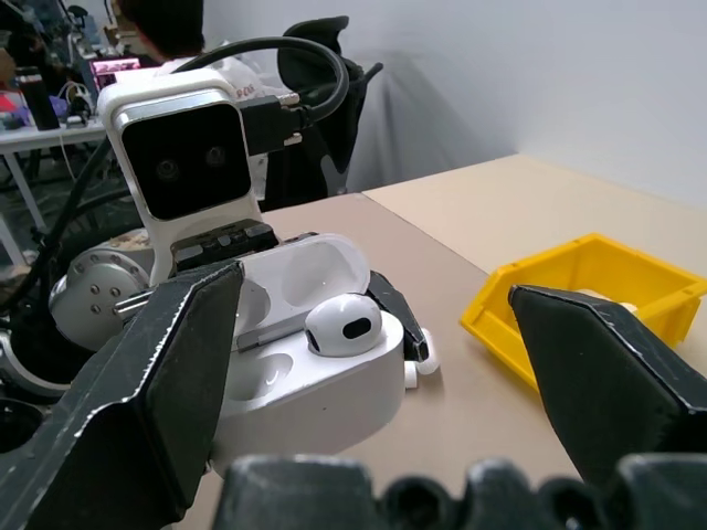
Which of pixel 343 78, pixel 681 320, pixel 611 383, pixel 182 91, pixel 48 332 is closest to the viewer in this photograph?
pixel 611 383

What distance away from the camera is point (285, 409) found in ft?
0.33

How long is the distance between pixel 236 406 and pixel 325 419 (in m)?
0.02

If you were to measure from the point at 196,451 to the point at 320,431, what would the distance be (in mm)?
44

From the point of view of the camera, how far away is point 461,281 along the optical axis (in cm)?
50.7

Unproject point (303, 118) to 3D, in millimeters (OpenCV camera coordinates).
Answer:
(-19, -60, 182)

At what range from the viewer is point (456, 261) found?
1.805ft

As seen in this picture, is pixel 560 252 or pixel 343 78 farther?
pixel 560 252

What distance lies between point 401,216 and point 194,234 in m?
0.55

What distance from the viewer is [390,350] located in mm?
109

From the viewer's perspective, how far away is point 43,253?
23.2cm

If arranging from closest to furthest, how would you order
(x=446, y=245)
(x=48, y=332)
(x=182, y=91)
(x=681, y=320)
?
(x=182, y=91)
(x=48, y=332)
(x=681, y=320)
(x=446, y=245)

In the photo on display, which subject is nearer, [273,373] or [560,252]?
[273,373]

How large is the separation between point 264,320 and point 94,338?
0.17m

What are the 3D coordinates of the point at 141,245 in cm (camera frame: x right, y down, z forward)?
(-11.0, -0.9, 23.1)

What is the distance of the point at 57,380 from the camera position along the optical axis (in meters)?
0.26

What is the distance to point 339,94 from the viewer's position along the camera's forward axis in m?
0.19

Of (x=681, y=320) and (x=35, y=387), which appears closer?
(x=35, y=387)

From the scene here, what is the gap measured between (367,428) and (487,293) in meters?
0.29

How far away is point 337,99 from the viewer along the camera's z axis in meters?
0.19

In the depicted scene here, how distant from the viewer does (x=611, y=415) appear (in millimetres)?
68

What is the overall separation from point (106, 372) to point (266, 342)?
0.220 feet

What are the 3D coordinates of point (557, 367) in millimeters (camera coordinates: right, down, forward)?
(40, 20, 84)
